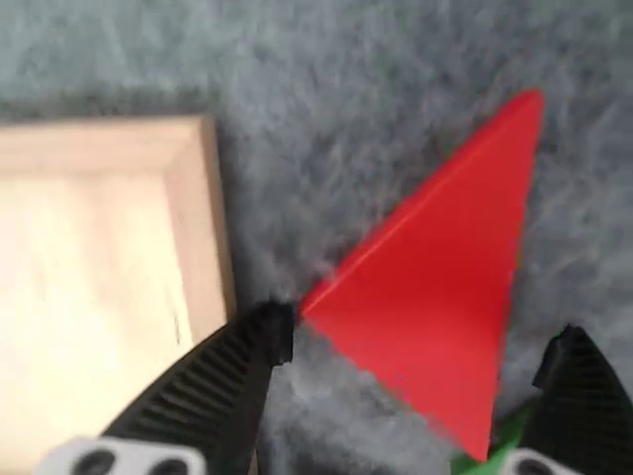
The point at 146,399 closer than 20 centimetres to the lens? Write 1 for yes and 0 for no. 1
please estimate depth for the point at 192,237 10.2 centimetres
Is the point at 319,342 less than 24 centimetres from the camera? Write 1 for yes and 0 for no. 1
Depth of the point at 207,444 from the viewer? 7.8 centimetres
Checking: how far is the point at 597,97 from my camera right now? 9.4 centimetres
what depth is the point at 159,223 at 10.8 centimetres
